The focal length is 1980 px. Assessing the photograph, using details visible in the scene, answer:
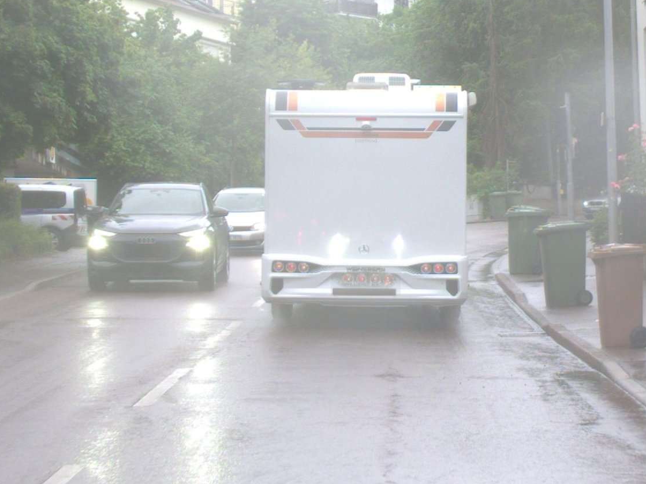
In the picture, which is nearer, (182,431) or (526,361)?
(182,431)

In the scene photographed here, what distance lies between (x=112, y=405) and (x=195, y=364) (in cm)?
306

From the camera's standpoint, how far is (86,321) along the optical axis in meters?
23.1

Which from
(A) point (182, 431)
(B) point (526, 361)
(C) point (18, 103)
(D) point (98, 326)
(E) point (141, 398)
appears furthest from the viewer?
(C) point (18, 103)

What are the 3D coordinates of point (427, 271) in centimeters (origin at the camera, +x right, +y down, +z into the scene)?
(111, 31, 2093)

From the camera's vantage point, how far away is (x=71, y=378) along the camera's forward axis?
16.4 metres

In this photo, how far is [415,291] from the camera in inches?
825

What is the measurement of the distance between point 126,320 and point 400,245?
3.93 metres

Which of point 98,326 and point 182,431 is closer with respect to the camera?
point 182,431

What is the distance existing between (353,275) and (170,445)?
9138 mm

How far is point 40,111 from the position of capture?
34.7 metres

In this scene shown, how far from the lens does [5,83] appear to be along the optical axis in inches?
1303

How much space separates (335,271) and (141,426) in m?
8.15

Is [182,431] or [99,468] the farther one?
[182,431]

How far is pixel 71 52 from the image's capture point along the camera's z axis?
34.6 m

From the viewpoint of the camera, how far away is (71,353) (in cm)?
1889

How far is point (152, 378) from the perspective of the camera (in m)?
16.3

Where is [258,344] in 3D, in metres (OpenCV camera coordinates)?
(-0.64, 1.02, 19.90)

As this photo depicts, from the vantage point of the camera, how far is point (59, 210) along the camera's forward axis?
172 feet

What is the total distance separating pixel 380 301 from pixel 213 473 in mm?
10223

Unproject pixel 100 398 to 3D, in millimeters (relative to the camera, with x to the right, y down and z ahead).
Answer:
(-1637, 1144, 14634)

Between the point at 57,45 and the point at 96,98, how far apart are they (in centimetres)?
234

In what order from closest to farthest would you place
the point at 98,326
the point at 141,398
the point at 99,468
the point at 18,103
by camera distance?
the point at 99,468 → the point at 141,398 → the point at 98,326 → the point at 18,103
